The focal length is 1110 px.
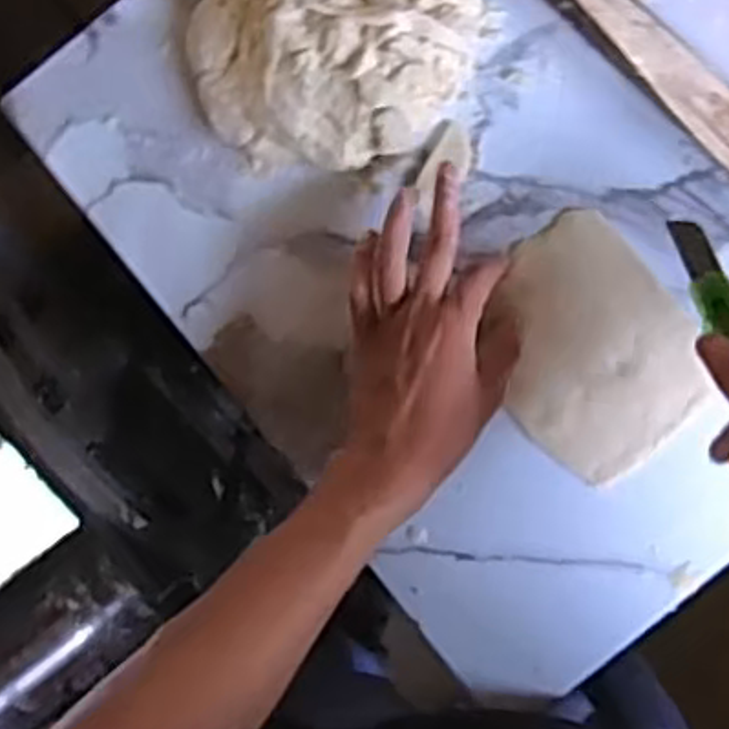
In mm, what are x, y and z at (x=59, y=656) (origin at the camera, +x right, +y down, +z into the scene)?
(-178, 171, 664)

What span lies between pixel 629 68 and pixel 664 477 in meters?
0.238

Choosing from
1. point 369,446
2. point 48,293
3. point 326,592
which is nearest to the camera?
point 326,592

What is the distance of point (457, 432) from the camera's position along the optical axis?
1.909 feet

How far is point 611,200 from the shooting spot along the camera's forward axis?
2.130 ft

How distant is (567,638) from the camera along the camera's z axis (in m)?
0.651

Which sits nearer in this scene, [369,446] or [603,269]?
[369,446]

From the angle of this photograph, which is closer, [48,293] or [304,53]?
[304,53]

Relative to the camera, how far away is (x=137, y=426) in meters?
0.662

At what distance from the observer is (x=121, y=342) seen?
2.206 feet

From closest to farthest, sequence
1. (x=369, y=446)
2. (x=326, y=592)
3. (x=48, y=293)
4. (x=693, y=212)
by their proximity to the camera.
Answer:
(x=326, y=592) → (x=369, y=446) → (x=693, y=212) → (x=48, y=293)

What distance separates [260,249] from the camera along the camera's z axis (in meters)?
0.662

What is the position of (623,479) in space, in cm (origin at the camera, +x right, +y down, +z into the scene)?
(15.3, 6.7, 64.7)

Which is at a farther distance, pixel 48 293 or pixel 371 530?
pixel 48 293

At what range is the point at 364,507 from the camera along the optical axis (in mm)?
538

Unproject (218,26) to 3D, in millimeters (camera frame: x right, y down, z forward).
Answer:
(-84, -195, 636)

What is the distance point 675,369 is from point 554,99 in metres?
0.175

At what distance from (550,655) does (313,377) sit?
8.41 inches

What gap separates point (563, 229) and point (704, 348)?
0.129m

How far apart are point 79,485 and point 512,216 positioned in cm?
28.8

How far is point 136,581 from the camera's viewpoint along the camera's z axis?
65.0 cm

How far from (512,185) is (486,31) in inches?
3.68

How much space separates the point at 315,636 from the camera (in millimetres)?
516
